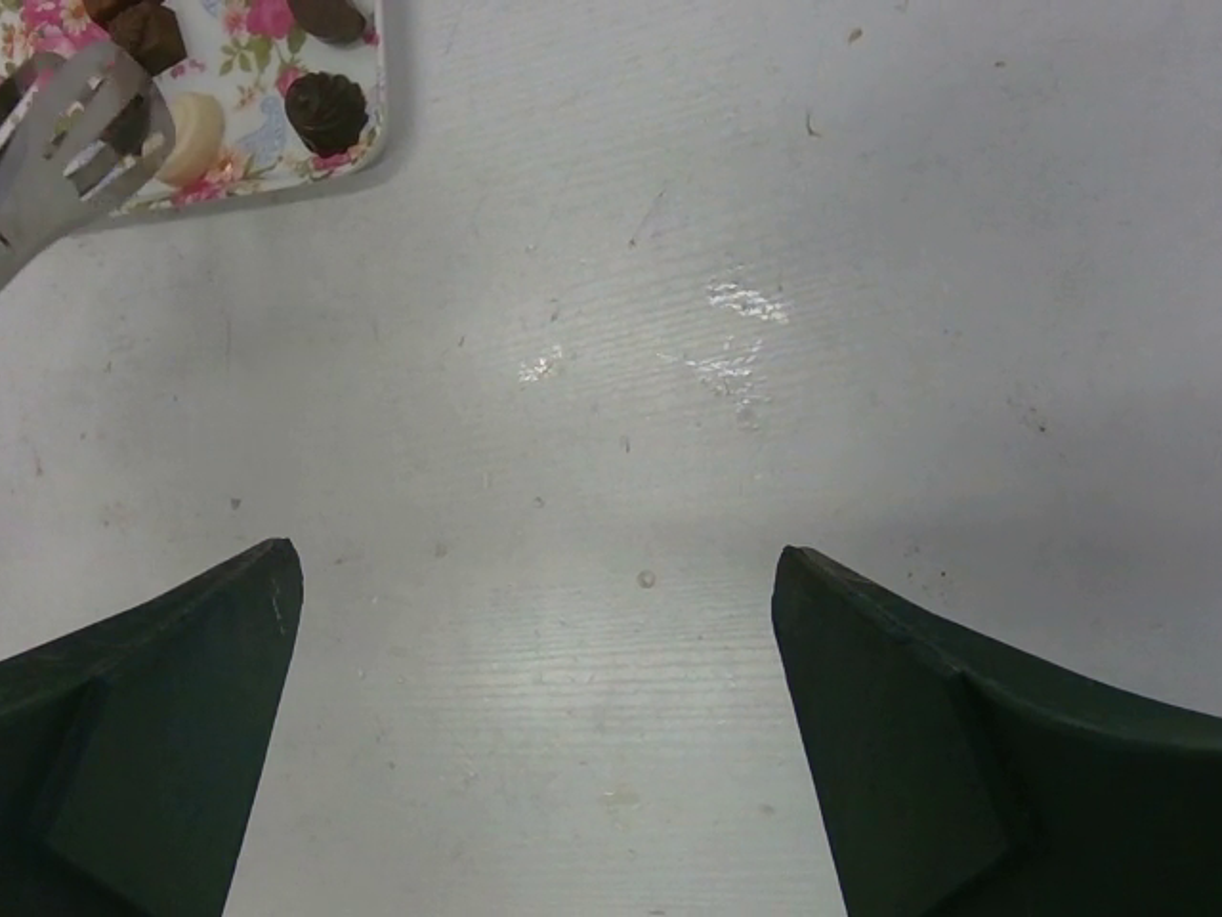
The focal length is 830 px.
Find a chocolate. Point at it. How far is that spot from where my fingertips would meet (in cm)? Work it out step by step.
Where the fingertips would meet: at (534, 559), depth ≈ 14.9 cm
Chocolate: at (323, 100), depth ≈ 29.6 cm
Forward = object depth - fingertip depth = 29.6 - 14.9 = 14.7 cm
Right of the fingertips ≈ -7.9 cm
Down from the fingertips ≈ -14.7 cm
Total distance = √(forward² + right² + down²) = √(14.7² + (-7.9)² + (-14.7)²) = 22.2 cm
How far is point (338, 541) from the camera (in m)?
0.33
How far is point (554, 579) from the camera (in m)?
0.30
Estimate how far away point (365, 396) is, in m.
0.32
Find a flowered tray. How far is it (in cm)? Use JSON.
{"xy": [251, 52], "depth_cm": 31.8}
